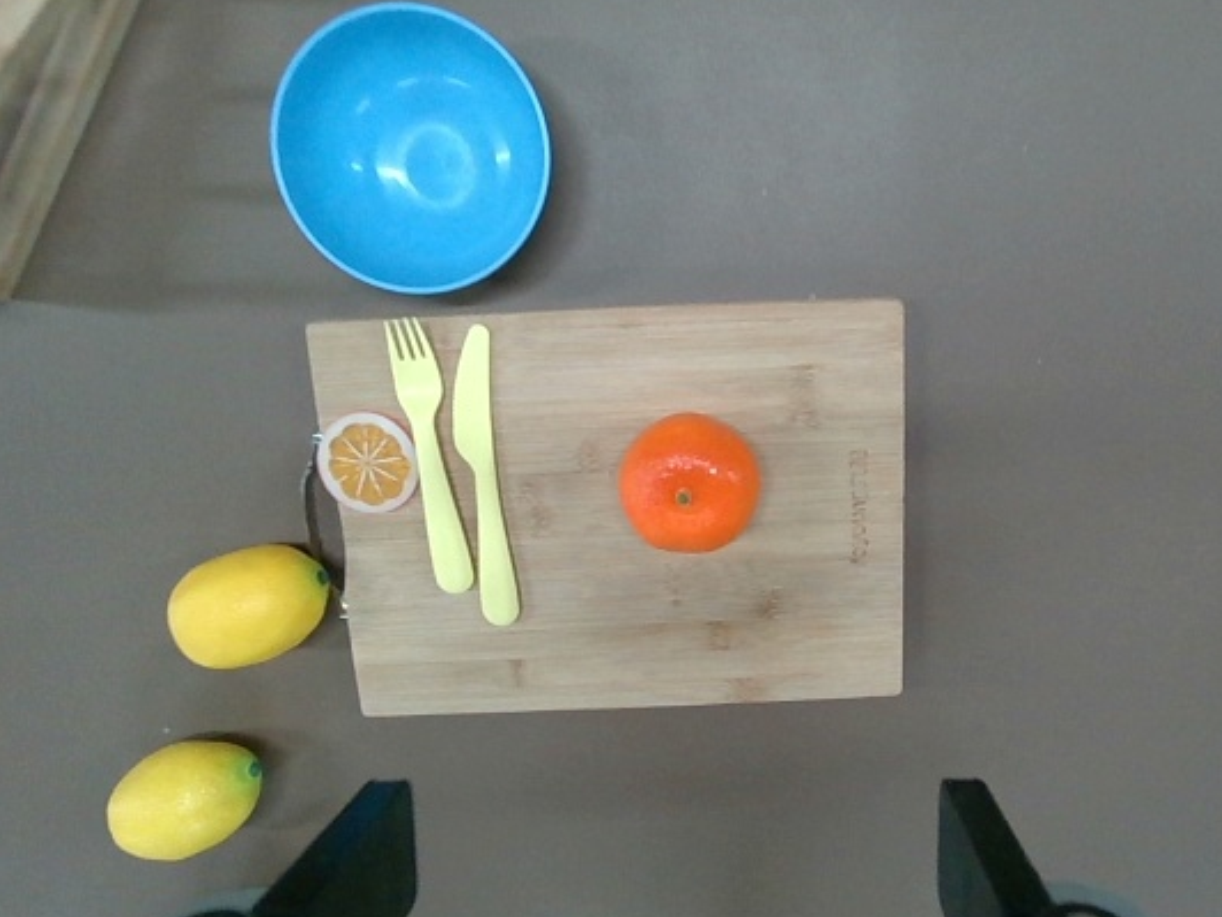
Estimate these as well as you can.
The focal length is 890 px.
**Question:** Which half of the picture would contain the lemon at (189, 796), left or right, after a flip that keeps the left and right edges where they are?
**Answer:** Left.

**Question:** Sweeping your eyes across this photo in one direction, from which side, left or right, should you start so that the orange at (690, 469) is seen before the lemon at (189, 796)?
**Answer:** Right.

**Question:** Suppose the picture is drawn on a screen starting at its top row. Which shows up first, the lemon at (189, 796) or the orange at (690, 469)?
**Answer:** The orange.

